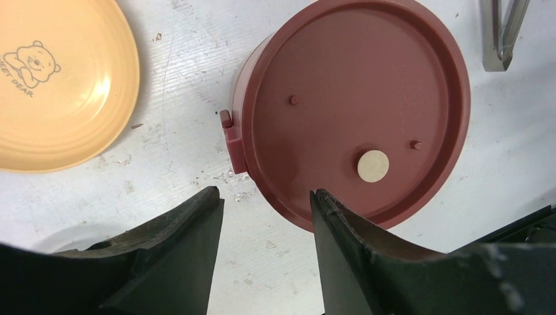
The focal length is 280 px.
1. The small pale round button vs. the yellow-orange plate located at (70, 59): which is closer to the gripper fingertips?
small pale round button
2. Moving the yellow-orange plate located at (70, 59) toward the maroon disc lid: is that a move to the left or to the right in this view?
right
3. Moving the maroon disc lid so it sits at the yellow-orange plate located at (70, 59): farther from the camera, or closer to the camera?
farther
4. If you start at the small pale round button and move toward the maroon disc lid in the picture, do you go down or up?
up
